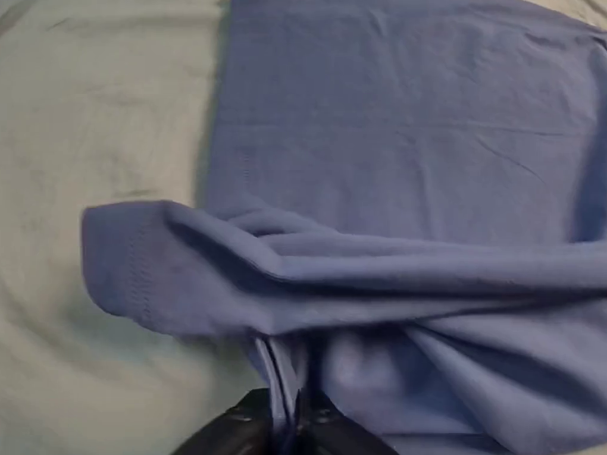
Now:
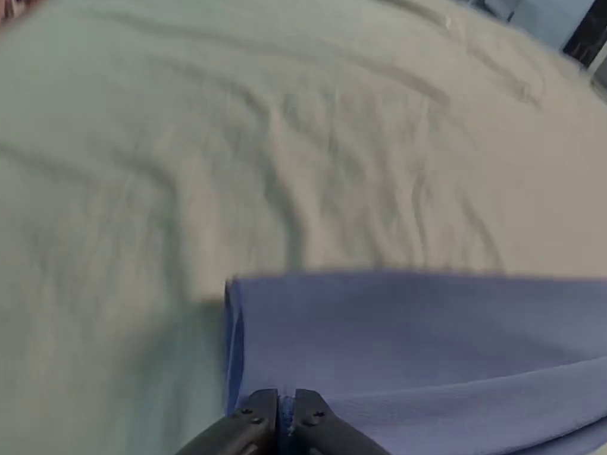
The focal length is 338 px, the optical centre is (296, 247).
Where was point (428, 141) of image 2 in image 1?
[561, 197]
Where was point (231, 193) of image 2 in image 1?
[156, 408]
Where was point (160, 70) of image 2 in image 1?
[81, 115]
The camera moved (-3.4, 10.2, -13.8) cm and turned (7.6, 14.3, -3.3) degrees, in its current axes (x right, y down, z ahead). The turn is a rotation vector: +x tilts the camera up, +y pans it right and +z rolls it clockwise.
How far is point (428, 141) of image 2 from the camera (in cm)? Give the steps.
Same point in image 1: (561, 197)
Lens distortion: too large to triangulate
Depth by eye ≈ 29.6 cm
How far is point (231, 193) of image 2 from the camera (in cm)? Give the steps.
Same point in image 1: (156, 408)
Lens distortion: too large to triangulate
Depth by eye ≈ 21.9 cm
